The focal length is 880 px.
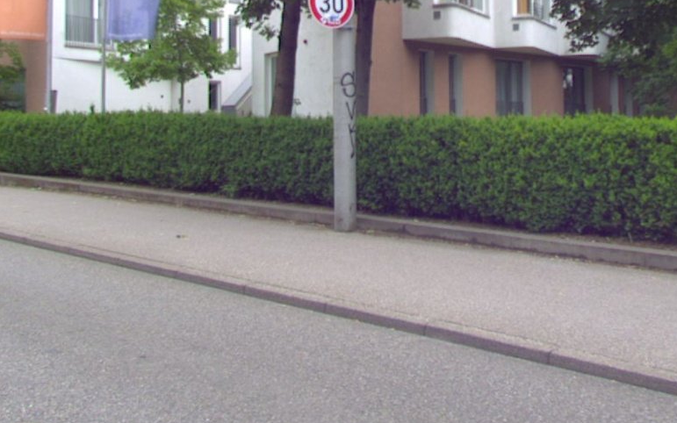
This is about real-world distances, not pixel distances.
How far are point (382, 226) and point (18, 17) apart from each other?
519 inches

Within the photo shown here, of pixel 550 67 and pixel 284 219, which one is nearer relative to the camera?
pixel 284 219

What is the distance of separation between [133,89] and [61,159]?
1322 centimetres

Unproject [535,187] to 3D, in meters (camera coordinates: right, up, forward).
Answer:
(2.12, 0.25, 9.39)

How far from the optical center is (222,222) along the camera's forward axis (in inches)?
459

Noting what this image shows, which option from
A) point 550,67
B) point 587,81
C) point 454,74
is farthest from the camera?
point 587,81

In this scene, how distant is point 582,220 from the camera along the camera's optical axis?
913 centimetres

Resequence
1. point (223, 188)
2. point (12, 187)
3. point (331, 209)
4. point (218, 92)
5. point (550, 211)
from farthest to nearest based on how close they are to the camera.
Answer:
point (218, 92), point (12, 187), point (223, 188), point (331, 209), point (550, 211)

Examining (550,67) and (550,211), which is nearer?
(550,211)

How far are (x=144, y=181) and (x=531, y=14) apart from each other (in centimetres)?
1840

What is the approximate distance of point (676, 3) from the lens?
12.4m

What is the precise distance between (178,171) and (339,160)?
12.2 ft

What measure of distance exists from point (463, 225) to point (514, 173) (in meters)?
1.03

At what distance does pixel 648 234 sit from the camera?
8.75 m

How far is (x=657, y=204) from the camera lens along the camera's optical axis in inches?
333

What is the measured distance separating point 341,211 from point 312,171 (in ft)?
2.25

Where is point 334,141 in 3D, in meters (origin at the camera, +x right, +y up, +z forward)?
(-0.05, 0.89, 11.51)

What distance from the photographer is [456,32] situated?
2593 centimetres

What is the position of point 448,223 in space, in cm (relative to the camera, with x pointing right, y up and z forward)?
(131, -13, 1044)

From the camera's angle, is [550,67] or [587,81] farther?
[587,81]

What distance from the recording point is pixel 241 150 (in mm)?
12892

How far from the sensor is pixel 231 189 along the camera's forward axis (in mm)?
13178

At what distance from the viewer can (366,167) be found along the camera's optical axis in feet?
36.1
